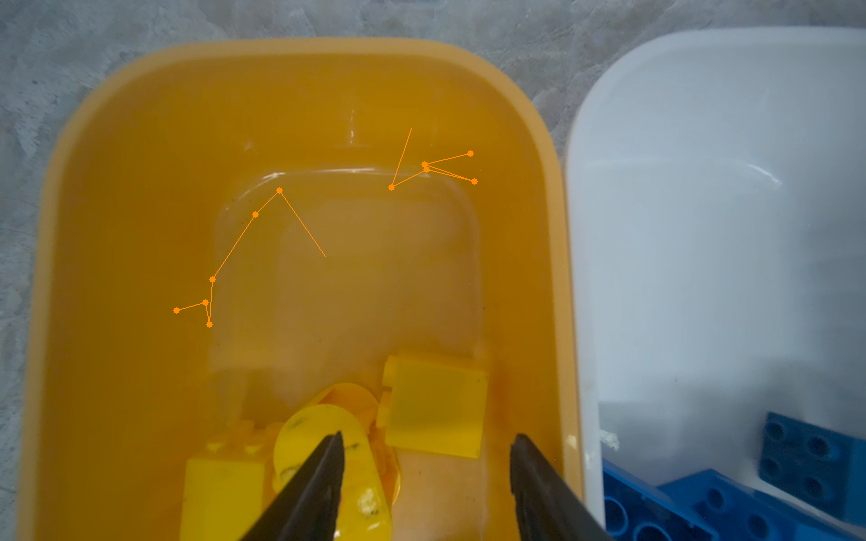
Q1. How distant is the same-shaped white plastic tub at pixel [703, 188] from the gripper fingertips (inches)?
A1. 7.4

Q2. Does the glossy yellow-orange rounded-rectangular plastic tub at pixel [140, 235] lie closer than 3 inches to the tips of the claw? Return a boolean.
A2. false

